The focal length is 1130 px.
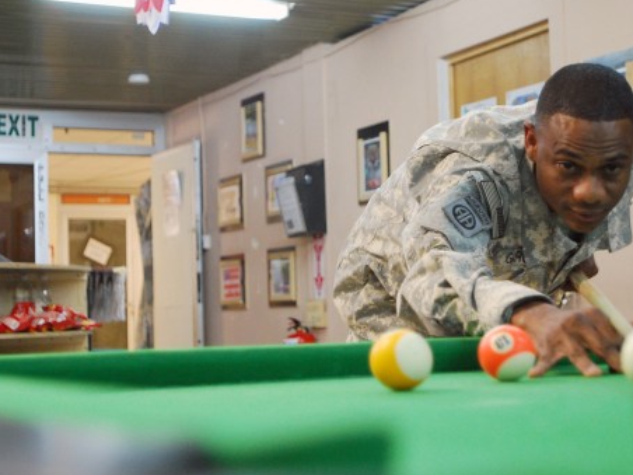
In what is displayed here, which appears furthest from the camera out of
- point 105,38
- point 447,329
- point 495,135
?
point 105,38

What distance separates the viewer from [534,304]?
7.11 feet

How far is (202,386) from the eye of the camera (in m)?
1.83

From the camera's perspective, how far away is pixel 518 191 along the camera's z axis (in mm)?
3033

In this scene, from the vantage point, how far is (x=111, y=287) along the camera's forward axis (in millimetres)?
9857

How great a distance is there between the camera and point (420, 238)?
2.67 meters

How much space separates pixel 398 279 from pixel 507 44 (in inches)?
146

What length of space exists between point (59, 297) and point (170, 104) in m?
3.62

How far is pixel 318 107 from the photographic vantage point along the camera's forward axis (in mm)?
8763

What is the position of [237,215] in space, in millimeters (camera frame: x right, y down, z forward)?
(-698, -198, 9997)

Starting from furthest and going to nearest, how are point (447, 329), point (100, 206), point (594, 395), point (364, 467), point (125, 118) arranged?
point (100, 206) → point (125, 118) → point (447, 329) → point (594, 395) → point (364, 467)

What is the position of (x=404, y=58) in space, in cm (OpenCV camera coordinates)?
(60, -122, 770)

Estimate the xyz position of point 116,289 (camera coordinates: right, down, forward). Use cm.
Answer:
(-173, 45, 986)

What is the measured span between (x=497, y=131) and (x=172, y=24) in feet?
17.0

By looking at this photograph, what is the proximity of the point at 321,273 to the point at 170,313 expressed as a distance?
277 cm

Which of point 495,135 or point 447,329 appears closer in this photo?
point 447,329

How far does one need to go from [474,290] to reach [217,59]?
7095mm

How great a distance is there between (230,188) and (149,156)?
5.54 ft

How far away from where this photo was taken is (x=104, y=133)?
11.6 meters

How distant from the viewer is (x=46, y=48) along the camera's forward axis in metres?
8.59

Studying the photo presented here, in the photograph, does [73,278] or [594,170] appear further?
[73,278]

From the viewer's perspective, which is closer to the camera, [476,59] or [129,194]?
[476,59]

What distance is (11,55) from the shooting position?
8800 millimetres
